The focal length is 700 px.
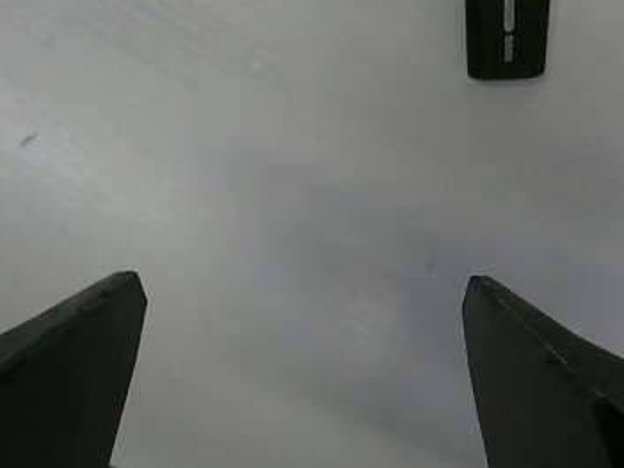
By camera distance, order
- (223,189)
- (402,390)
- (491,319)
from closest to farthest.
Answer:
(491,319), (223,189), (402,390)

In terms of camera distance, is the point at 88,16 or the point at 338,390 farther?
the point at 338,390

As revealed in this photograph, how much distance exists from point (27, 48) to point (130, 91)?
0.04 m

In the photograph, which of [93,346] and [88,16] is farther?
[88,16]

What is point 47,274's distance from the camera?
0.26 metres

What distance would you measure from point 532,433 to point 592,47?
6.18 inches

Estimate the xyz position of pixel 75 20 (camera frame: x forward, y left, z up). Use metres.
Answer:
(0.225, 0.077, 0.070)

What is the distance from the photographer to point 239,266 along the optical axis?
0.25 meters

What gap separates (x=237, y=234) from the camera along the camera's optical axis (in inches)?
9.69

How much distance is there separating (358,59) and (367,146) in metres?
0.03

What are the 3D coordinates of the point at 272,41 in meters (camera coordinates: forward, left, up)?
(0.223, 0.013, 0.062)

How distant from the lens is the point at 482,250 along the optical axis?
0.24 m

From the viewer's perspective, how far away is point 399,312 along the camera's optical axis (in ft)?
0.83

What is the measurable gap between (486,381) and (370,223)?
0.381ft

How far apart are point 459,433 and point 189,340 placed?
0.11m

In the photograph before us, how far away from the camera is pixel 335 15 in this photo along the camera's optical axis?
219 mm

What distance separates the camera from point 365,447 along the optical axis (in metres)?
0.27

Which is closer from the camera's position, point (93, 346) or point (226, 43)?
point (93, 346)

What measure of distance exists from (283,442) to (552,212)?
133 mm

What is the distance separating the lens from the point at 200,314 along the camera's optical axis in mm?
258

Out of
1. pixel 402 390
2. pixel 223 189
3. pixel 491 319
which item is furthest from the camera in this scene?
pixel 402 390

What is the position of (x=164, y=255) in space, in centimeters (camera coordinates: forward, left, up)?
(25.1, 5.2, -0.7)

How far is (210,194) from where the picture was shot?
0.794 feet
